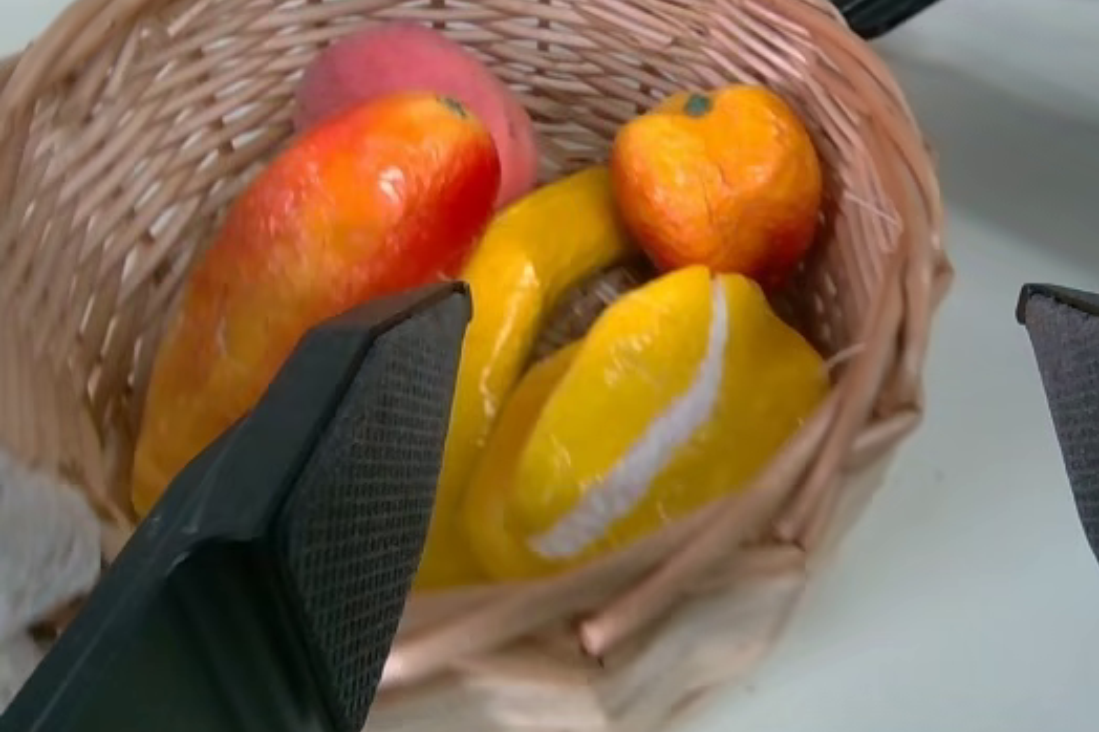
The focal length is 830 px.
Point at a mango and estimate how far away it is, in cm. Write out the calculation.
Location: (313, 238)
Opposite edges: (151, 380), (482, 123)
Apparent span = √((482 - 151)² + (380 - 123)²) = 419 px
Actual span ≈ 9.5 cm
Depth = focal length · actual span / apparent span = 830 · 9.5 / 419 = 18.8 cm
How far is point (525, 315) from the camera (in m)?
0.208
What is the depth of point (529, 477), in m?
0.160
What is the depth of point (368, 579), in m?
0.073
